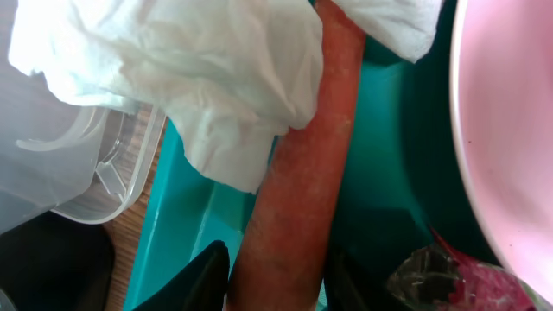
How far is the pale pink plate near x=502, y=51 from the end of the gripper fingers?
A) 235 mm B) 87 mm C) 53 mm D) 143 mm
B
How far is the teal tray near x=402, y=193 from the end of the gripper fingers?
A) 11 mm B) 47 mm C) 23 mm
B
How far is the white napkin near x=216, y=60 from the end of the gripper fingers?
A) 7 mm B) 68 mm C) 14 mm D) 31 mm
B
